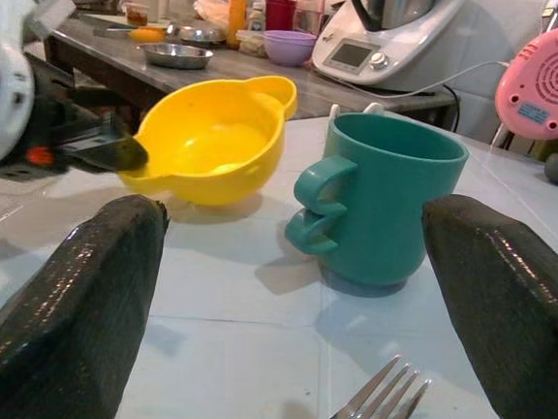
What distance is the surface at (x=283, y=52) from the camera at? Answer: 100.6 centimeters
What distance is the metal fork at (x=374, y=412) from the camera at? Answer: 16.3 centimeters
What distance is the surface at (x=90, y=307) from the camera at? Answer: 6.2 centimeters
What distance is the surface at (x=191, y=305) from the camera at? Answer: 20.6 centimeters
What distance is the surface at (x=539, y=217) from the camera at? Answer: 38.4 centimeters
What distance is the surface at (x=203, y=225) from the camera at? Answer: 27.4 centimeters
